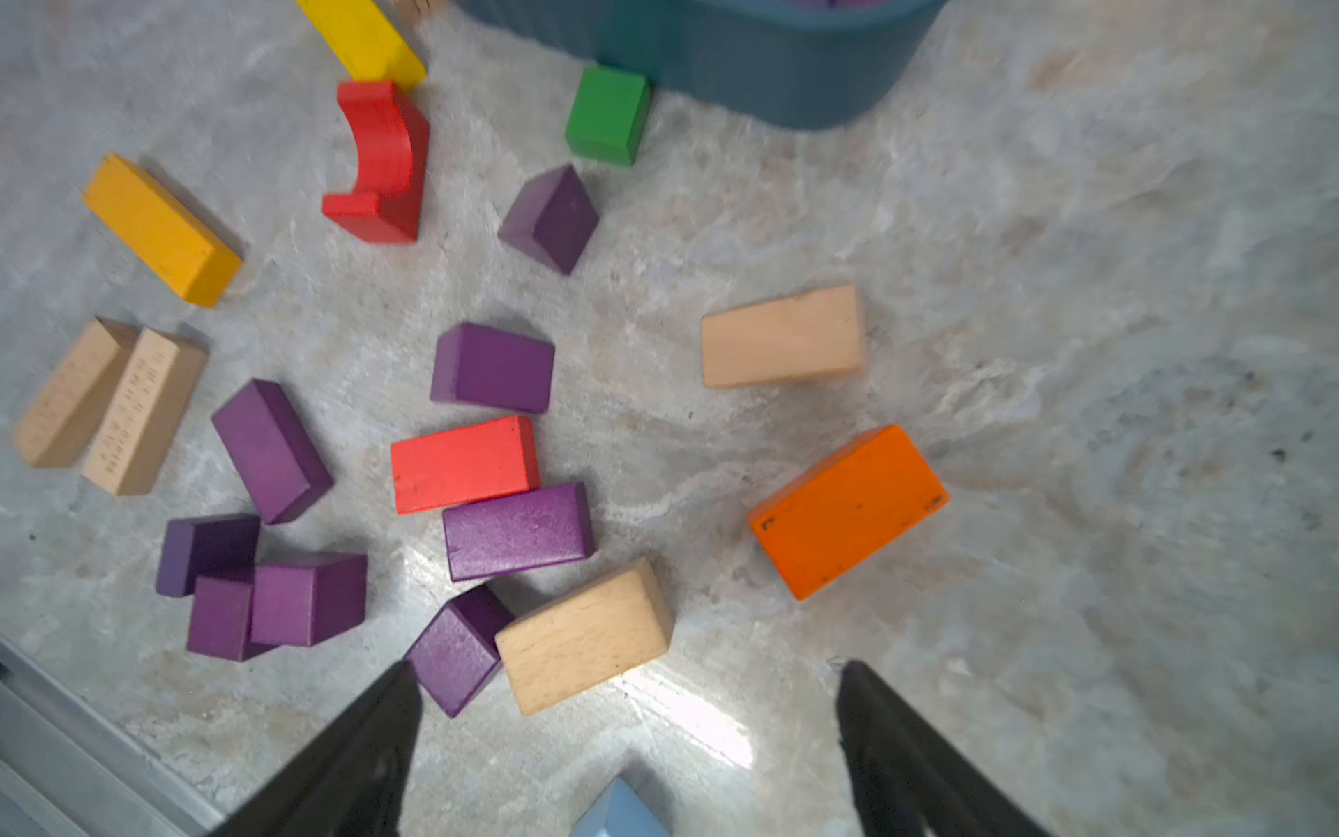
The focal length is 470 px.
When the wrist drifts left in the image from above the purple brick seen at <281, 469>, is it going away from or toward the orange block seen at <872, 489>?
away from

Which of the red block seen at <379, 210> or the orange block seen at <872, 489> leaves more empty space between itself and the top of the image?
the orange block

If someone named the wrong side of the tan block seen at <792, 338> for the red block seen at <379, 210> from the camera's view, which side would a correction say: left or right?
left

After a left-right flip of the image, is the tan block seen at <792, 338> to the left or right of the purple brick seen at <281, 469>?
left

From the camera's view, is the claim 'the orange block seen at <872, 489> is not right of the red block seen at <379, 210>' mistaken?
yes

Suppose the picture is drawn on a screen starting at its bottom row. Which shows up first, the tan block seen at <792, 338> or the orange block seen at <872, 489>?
the orange block

